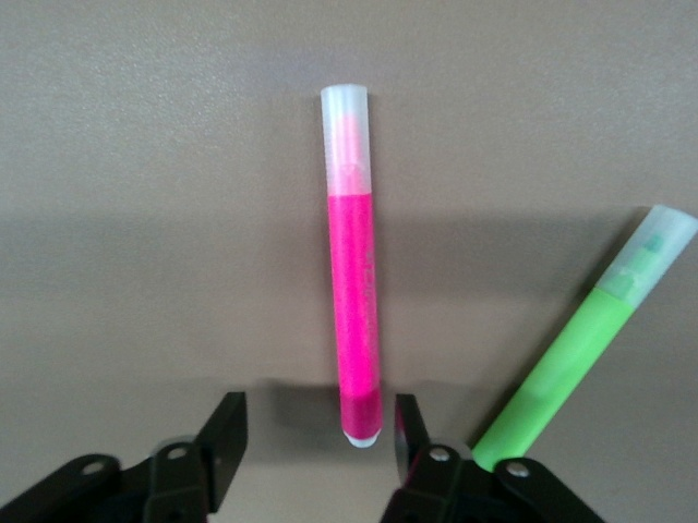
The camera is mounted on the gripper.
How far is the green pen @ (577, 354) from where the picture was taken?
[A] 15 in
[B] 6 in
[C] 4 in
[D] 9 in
B
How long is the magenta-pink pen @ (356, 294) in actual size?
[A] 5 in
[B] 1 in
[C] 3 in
A
